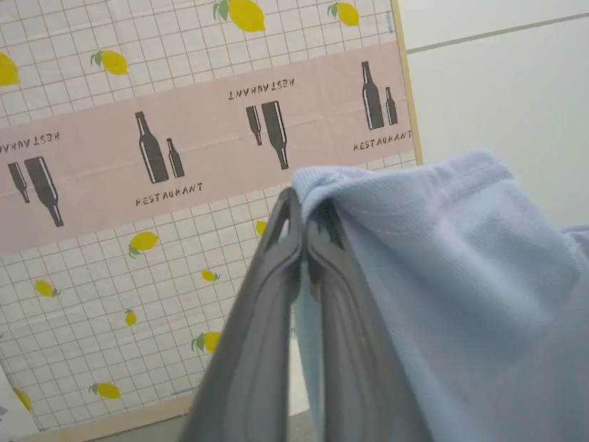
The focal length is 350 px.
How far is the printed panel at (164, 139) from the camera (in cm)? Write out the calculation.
Real span ≈ 29.7 cm
Endpoints: (153, 94), (182, 209)
Span in pixels = √((182 − 153)² + (209 − 94)²) = 119 px
Distance from the camera = focal length × real span ÷ span in pixels = 350 × 29.7 ÷ 119 = 87.4 cm
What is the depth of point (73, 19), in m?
0.78
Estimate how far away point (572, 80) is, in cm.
122.5
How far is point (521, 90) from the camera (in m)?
1.20
